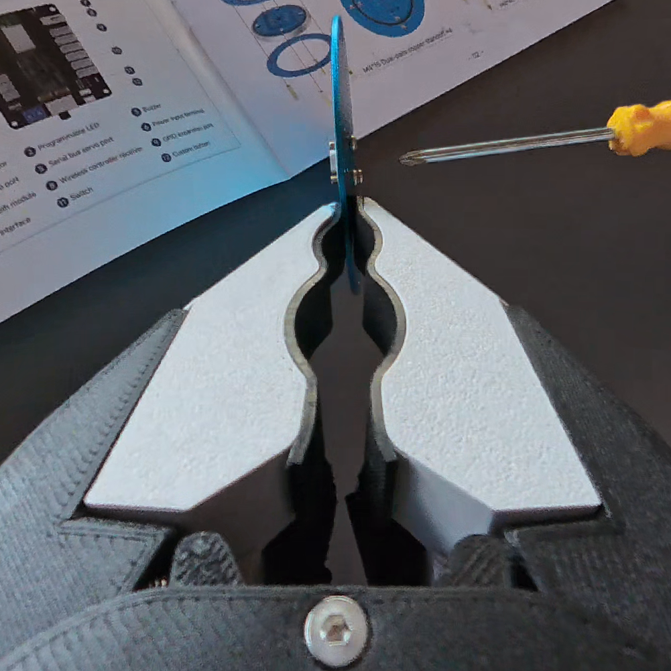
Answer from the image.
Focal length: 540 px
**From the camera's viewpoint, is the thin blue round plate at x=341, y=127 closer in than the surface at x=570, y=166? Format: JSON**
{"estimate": true}

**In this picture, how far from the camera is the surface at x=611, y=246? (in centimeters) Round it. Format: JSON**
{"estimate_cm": 23}

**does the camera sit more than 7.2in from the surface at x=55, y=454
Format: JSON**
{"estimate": false}

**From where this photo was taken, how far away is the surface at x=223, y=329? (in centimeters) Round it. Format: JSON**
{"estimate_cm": 9}

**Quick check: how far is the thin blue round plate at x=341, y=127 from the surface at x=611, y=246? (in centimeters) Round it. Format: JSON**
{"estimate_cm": 16}

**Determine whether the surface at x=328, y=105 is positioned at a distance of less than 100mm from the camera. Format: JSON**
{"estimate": false}

